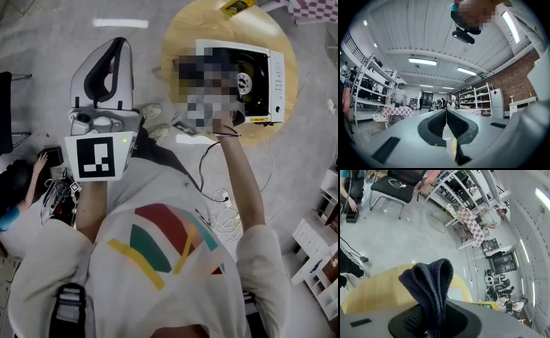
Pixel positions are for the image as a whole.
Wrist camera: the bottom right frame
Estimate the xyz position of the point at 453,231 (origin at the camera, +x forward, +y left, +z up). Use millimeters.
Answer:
(2234, -257, 690)

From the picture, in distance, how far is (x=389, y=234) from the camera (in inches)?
30.81

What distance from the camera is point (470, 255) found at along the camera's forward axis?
2.704 metres

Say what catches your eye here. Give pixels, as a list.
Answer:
- table (376, 290)
- folded dark blue cloth (428, 279)

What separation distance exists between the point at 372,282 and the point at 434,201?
268.1cm

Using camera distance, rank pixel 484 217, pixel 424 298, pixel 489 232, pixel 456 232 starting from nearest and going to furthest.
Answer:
1. pixel 424 298
2. pixel 484 217
3. pixel 456 232
4. pixel 489 232

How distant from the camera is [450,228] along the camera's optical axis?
7.128 feet

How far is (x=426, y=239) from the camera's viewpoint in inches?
50.13

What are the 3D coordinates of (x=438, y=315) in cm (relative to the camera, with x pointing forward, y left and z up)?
(6.0, 0.5, -6.6)

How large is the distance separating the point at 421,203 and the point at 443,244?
1.205m

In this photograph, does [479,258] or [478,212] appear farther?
[479,258]

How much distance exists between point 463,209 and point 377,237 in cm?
175.9

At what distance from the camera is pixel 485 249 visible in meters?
5.484

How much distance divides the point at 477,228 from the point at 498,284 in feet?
14.707

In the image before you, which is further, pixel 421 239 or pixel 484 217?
pixel 484 217

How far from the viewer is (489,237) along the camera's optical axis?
5.512 m

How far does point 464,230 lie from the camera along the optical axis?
125.19 inches

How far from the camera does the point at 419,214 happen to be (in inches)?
54.19
